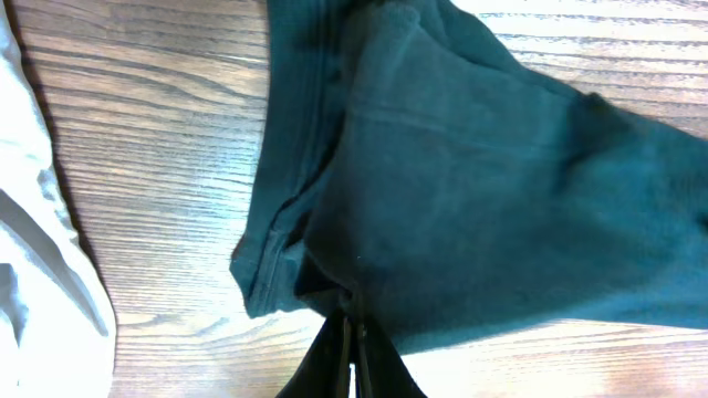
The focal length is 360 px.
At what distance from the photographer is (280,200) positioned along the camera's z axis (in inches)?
6.88

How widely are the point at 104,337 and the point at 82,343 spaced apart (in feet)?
0.039

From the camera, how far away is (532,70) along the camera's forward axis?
0.500 feet

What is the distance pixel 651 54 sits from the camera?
6.03 inches

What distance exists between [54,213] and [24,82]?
0.058 metres

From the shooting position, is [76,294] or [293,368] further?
[293,368]

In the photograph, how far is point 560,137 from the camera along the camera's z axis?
16.9 cm

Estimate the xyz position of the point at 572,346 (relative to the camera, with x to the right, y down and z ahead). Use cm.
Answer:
(18.1, 12.2, 29.7)

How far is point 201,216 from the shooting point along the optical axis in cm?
18.2

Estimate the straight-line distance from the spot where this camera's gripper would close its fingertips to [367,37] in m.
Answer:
0.100

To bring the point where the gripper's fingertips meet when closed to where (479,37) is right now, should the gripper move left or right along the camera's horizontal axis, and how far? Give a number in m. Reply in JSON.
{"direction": "right", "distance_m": 0.050}

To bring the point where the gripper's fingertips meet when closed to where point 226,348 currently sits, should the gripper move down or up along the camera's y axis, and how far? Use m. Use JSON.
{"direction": "down", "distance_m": 0.071}

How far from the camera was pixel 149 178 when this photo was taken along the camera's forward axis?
0.545ft

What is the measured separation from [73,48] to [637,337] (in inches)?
16.37

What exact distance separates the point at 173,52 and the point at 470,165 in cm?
13.3

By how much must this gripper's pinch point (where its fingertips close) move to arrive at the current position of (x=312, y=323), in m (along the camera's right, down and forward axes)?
(-0.028, 0.050, 0.148)

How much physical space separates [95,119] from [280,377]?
22.5 centimetres

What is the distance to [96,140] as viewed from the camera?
0.501ft

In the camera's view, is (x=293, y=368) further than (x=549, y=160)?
Yes

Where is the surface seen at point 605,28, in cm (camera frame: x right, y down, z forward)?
(10.2, -7.0, 14.5)

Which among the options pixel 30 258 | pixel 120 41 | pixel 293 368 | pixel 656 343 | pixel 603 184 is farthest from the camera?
pixel 656 343

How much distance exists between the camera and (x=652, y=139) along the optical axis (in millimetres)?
173

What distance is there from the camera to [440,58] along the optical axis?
0.139m

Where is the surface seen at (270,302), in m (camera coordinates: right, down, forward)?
(-0.048, 0.058, 0.202)

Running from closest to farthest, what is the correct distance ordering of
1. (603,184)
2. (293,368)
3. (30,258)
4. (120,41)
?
(120,41), (30,258), (603,184), (293,368)

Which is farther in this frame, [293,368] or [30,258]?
[293,368]

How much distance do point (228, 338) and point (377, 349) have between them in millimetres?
208
